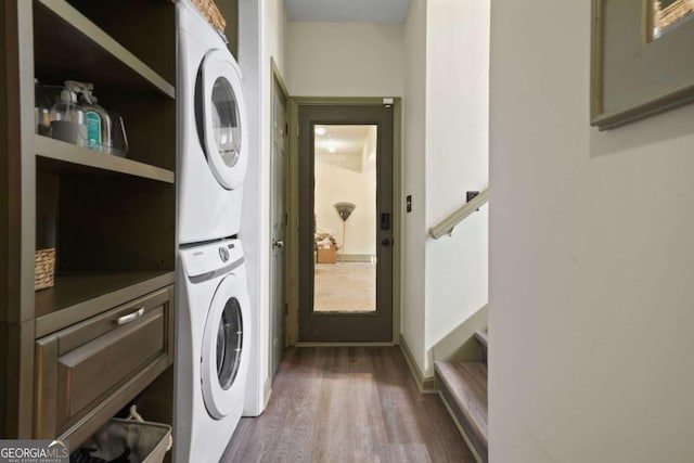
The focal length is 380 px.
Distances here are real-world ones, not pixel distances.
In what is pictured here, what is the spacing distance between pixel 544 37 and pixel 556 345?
0.77m

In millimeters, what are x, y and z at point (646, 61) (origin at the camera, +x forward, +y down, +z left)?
(602, -272, -479)

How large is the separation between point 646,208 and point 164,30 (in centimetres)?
135

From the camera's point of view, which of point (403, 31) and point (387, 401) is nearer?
point (387, 401)

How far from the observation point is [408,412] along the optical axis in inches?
84.1

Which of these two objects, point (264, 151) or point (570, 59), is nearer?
point (570, 59)

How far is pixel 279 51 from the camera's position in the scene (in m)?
2.72

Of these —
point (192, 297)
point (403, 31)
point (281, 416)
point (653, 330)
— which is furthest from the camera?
point (403, 31)

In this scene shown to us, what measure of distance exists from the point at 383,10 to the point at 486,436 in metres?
2.97

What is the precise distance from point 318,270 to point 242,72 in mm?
1770

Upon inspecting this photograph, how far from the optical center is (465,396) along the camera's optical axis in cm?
194

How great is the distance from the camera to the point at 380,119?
128 inches

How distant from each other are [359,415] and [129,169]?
1.76 meters

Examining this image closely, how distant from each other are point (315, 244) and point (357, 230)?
393 millimetres

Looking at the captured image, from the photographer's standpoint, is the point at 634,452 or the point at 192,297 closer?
the point at 634,452

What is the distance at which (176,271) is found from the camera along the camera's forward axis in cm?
122

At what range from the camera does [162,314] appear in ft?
3.76

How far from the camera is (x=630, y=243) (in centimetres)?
67

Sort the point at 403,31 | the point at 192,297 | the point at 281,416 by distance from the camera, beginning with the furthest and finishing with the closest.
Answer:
the point at 403,31 → the point at 281,416 → the point at 192,297

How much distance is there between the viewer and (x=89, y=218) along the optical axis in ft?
3.98

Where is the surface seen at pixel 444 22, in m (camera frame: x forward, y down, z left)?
(2.33, -1.29, -0.60)

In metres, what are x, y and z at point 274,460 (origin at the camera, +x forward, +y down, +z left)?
(1.71, 1.04, 0.33)

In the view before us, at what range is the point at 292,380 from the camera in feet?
8.45
